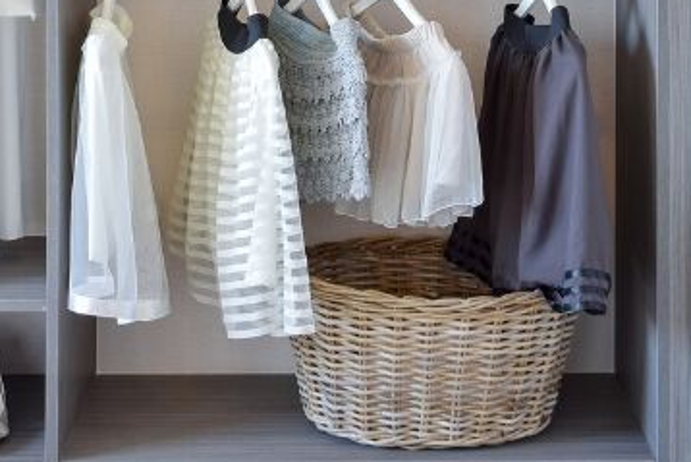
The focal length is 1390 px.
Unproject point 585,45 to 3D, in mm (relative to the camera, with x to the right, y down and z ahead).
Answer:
(473, -365, 2737)

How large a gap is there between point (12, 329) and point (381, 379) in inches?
34.5

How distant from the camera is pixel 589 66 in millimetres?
2741

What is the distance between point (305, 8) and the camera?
2745 mm

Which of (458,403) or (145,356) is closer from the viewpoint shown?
(458,403)

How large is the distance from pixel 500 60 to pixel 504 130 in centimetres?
13

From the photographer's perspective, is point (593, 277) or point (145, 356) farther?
point (145, 356)

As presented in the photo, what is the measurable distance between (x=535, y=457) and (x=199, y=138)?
797 millimetres

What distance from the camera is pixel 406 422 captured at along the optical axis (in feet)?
7.80

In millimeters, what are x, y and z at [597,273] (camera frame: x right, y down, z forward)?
(402, 68, 2222)

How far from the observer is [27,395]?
2706 mm

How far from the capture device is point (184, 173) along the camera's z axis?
2.52 metres

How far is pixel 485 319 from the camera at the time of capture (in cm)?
232

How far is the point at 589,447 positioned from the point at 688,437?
0.17m

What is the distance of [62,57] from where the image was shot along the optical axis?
7.59 ft

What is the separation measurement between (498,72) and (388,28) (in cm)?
35

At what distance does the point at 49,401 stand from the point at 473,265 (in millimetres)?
777

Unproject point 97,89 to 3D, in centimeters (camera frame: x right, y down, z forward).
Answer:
(-40, -23, 226)

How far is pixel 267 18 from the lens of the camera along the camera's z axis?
2397 millimetres

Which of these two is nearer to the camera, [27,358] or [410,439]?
[410,439]

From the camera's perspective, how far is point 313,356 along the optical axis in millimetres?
2428
